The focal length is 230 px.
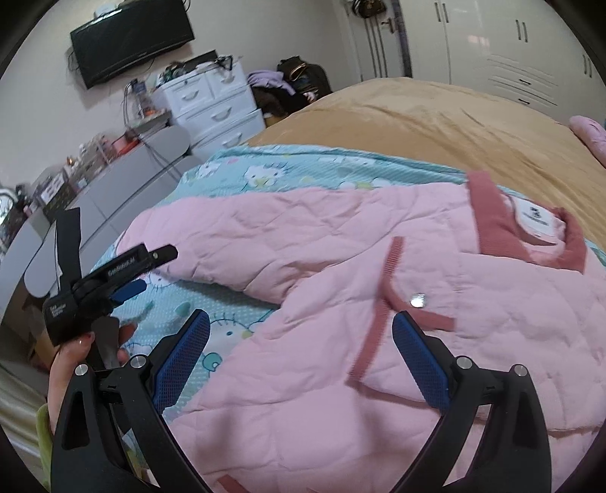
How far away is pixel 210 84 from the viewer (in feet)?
3.372

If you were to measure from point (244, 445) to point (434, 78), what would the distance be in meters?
2.657

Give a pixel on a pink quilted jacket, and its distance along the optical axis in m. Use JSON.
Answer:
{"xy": [417, 235], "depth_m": 0.241}

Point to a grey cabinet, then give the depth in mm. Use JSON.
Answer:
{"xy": [125, 178], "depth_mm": 844}

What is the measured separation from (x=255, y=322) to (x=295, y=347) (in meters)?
0.076

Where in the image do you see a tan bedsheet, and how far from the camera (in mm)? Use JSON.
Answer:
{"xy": [417, 114], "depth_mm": 576}

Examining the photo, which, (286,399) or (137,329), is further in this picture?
(137,329)

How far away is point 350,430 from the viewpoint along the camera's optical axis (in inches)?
5.40

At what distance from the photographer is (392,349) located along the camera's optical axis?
0.526 ft

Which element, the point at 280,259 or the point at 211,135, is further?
the point at 211,135

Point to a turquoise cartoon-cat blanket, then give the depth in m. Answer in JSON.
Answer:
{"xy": [265, 175], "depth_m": 0.456}

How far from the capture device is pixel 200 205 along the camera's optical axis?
1.268 feet

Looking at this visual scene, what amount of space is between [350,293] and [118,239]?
0.592 m

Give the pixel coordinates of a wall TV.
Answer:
(133, 42)

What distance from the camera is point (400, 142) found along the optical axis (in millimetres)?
457

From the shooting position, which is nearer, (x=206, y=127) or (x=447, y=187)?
(x=447, y=187)

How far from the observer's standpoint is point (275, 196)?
33.8 cm

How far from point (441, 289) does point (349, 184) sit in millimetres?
246

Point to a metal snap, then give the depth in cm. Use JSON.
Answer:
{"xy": [417, 300], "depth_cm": 18.2}

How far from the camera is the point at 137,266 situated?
0.591 ft

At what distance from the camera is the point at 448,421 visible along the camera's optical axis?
4.0 centimetres

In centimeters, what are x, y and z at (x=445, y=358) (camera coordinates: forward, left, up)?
(6.8, -5.4, -4.1)

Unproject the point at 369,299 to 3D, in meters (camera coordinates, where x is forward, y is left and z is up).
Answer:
(0.212, -0.065, -0.048)
